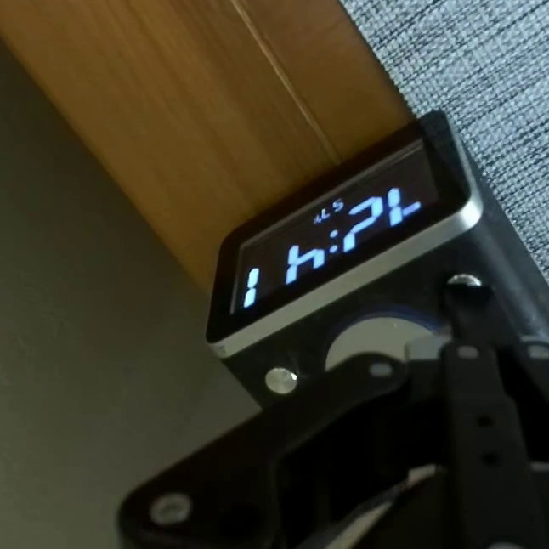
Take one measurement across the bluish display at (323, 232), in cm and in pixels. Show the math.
Real size ≈ 7.8 cm
Edges: (238, 283), (430, 169)
Size in the image = √((430 − 238)² + (283 − 169)²) = 223 px
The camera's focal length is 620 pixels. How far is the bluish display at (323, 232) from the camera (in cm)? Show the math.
Depth = focal length × real size ÷ size in the image = 620 × 7.8 ÷ 223 = 21.7 cm
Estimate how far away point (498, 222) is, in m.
0.202
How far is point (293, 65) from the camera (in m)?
0.221
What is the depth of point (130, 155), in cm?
24.0
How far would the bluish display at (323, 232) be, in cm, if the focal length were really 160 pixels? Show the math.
Depth = focal length × real size ÷ size in the image = 160 × 7.8 ÷ 223 = 5.6 cm
